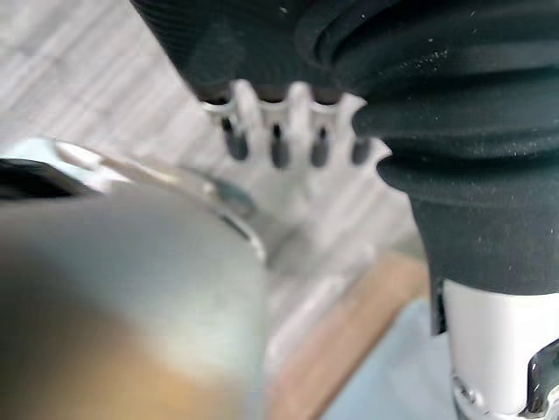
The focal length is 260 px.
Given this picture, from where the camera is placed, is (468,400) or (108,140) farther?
(108,140)

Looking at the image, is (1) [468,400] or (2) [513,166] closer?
(2) [513,166]

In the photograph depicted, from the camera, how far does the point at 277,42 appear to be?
0.230ft

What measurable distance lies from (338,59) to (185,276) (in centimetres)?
10.7

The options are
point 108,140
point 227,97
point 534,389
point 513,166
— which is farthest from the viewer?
point 108,140

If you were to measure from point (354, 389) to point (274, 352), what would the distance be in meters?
0.227

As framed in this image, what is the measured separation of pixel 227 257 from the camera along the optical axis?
15.3cm

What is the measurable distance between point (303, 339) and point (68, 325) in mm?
569

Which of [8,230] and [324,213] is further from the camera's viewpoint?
[324,213]

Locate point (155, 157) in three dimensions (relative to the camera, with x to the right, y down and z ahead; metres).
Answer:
(-0.268, -0.120, 0.529)

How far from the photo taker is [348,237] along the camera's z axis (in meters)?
0.598

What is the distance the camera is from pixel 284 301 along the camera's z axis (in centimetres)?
58.8

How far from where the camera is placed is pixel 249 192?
0.559 metres

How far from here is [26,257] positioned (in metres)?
0.092

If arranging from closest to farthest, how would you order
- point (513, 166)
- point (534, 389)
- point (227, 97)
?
point (513, 166), point (534, 389), point (227, 97)

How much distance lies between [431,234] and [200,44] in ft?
0.273

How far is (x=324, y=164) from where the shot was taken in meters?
0.179

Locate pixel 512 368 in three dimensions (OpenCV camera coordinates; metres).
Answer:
(0.065, 0.044, 0.078)

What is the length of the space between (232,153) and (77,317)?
0.116 metres

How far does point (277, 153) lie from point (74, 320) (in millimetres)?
131

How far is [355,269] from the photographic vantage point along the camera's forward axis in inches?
23.88

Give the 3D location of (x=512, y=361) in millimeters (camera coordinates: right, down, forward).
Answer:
(64, 41, 77)

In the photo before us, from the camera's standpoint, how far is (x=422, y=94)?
55 mm
